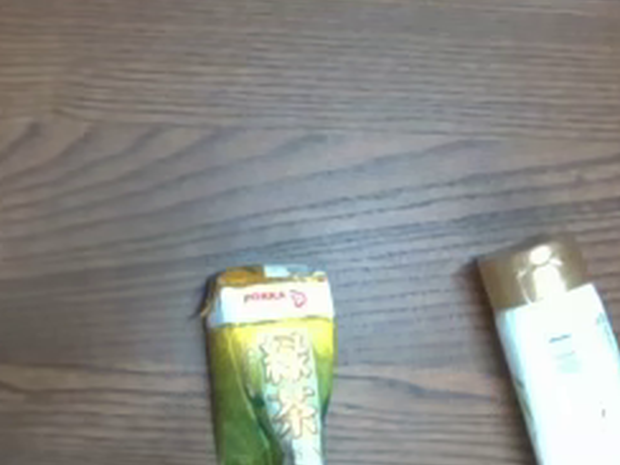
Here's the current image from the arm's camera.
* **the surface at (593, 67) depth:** 45.8 cm
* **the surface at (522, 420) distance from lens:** 42.6 cm
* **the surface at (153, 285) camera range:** 40.7 cm
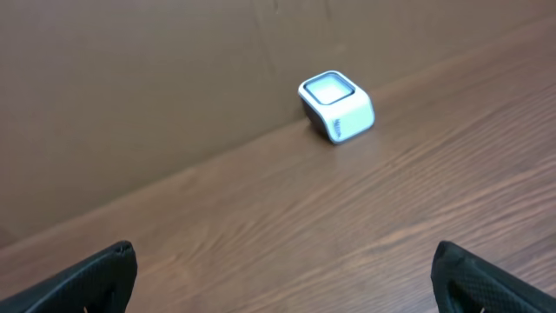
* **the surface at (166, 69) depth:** 52.3 cm
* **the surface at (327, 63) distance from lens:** 59.4 cm
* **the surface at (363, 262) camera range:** 27.9 cm
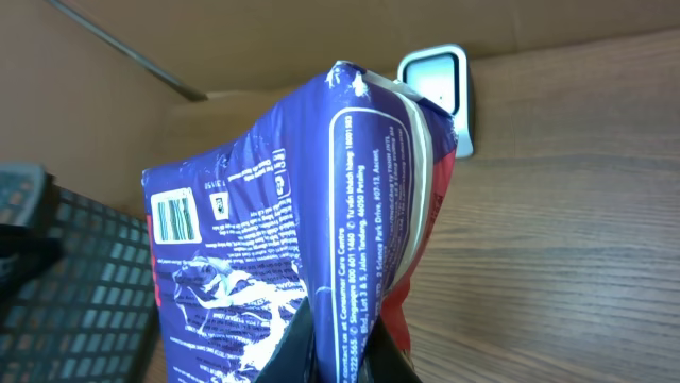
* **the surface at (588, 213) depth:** 36.2 cm
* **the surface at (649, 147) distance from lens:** 35.5 cm
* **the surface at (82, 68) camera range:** 75.8 cm
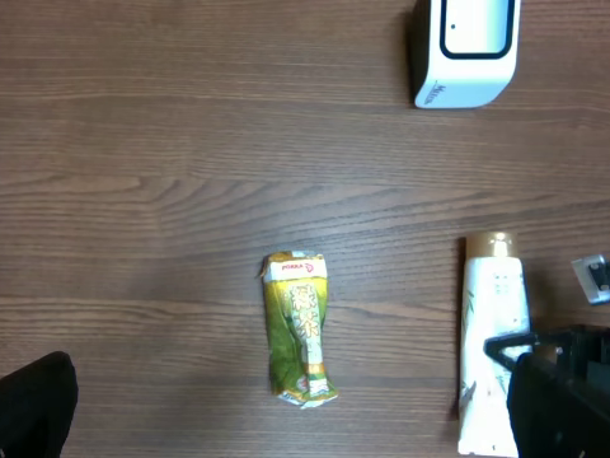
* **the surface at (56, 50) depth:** 41.8 cm
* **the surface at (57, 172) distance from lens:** 40.0 cm
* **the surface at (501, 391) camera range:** 9.1 cm
